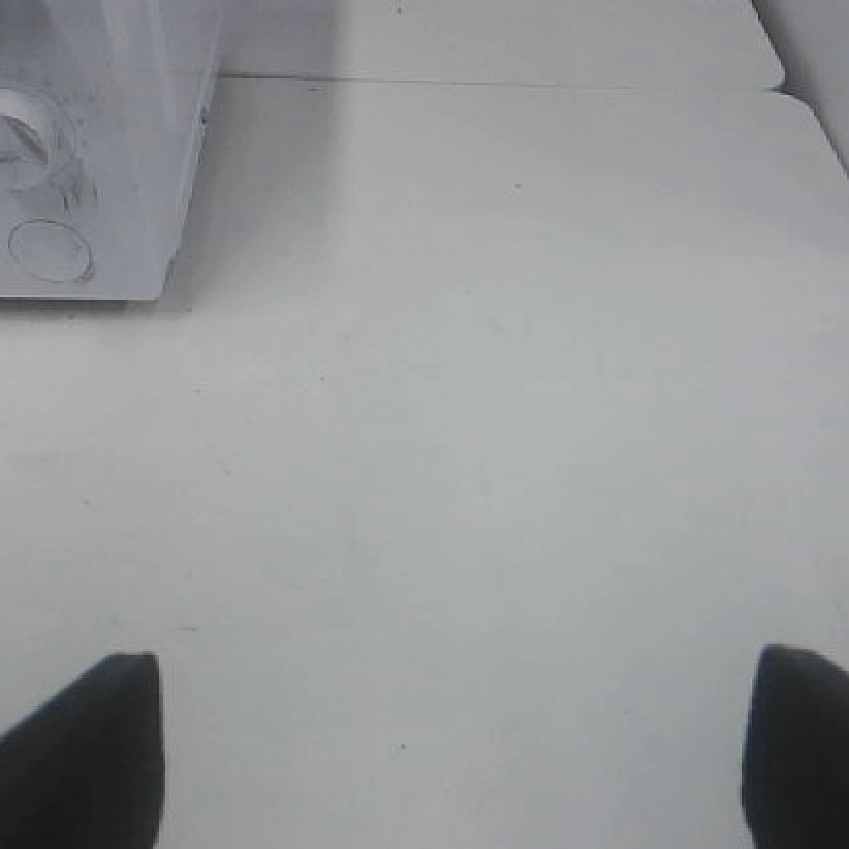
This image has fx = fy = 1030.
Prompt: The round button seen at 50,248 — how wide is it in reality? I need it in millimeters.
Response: 36

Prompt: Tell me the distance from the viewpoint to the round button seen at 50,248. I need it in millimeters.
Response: 480

